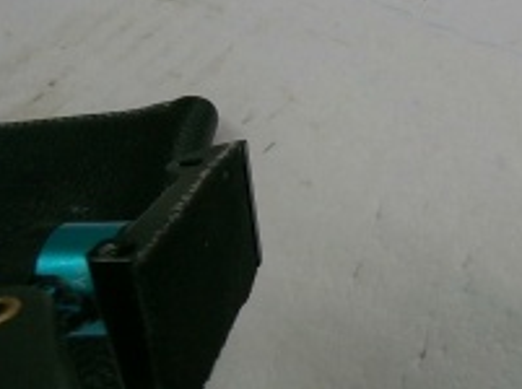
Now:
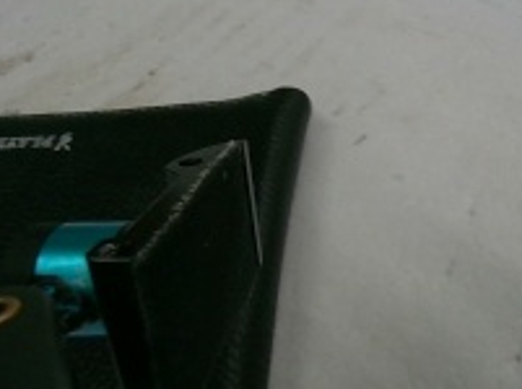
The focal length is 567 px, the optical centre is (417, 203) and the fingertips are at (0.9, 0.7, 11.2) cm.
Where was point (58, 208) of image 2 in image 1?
out of view
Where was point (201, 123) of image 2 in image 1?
[102, 134]
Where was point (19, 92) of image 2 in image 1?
out of view
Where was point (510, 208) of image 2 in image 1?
[415, 210]
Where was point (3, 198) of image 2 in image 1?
out of view
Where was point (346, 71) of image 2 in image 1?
[256, 79]
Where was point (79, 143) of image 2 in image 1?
out of view
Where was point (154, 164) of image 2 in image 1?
[52, 178]
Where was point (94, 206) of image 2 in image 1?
out of view
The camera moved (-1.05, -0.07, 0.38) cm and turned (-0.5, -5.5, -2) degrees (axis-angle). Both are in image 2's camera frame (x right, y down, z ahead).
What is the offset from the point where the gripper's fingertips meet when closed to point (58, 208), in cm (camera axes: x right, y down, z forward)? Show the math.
Same point in image 1: out of view, so can't triangulate
Estimated depth ≈ 14.8 cm
Right of the camera = (x - centre x) × depth / focal length = (58 - 417) × 14.8 / 567 = -9.4 cm
Down from the camera = (y - centre y) × depth / focal length = (208 - 203) × 14.8 / 567 = 0.1 cm
From the fingertips = (right, down, depth) - fingertips = (-9.4, 0.1, 14.8) - (0.9, 0.7, 11.2) = (-10.3, -0.6, 3.6) cm
If I closed now, would that point be between the fingertips? no
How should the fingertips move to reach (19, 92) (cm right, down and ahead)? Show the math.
Same point in image 1: out of view, so can't triangulate
Estimated depth ≈ 19.8 cm
Right of the camera ≈ -14.1 cm
Down from the camera ≈ -4.0 cm
From the fingertips = (right, down, depth) - fingertips = (-14.1, -4.0, 19.8) - (0.9, 0.7, 11.2) = (-15.0, -4.7, 8.6) cm
If I closed now, would that point be between the fingertips? no
